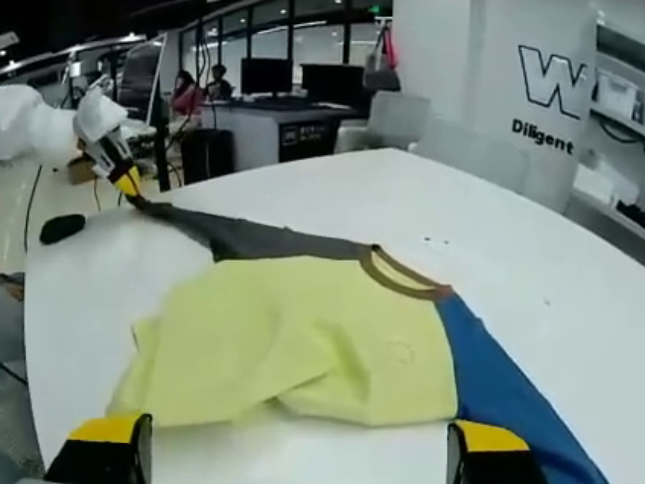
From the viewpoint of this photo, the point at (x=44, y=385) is 0.201 meters away.
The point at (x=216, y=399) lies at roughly 0.208 meters from the camera.
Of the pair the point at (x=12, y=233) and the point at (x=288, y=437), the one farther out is the point at (x=12, y=233).
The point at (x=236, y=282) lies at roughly 0.375 meters from the camera.
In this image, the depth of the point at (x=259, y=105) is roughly 2.373 meters.
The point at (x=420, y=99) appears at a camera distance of 2.150 meters.
